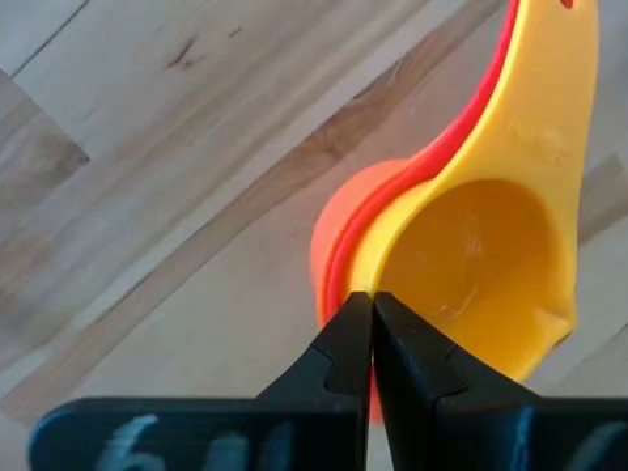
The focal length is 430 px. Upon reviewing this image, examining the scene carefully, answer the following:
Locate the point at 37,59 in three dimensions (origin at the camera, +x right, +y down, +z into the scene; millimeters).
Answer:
(-94, -60, 149)

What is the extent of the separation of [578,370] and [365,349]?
19.5cm

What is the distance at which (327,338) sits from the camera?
0.08 meters

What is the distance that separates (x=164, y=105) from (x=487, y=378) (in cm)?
14.2

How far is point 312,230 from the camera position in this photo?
0.17 m

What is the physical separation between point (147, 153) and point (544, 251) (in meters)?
0.14

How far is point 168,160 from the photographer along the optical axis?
16.2 centimetres

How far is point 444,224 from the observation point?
5.21 inches

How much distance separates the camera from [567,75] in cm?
11.3

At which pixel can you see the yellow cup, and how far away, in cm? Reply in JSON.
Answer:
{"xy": [488, 262], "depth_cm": 13.7}

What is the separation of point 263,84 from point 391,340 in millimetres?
116

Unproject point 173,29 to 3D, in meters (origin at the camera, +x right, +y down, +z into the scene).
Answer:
(-0.050, -0.073, 0.152)

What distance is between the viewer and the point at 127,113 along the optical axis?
15.6 cm

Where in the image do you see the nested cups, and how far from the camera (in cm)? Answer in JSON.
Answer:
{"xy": [364, 278], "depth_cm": 11.2}

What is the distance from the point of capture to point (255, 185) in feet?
0.55

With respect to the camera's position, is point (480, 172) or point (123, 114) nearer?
point (480, 172)

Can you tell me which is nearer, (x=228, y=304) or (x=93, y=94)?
(x=93, y=94)

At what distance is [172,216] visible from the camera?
166 mm

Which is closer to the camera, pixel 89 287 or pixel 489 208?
pixel 489 208
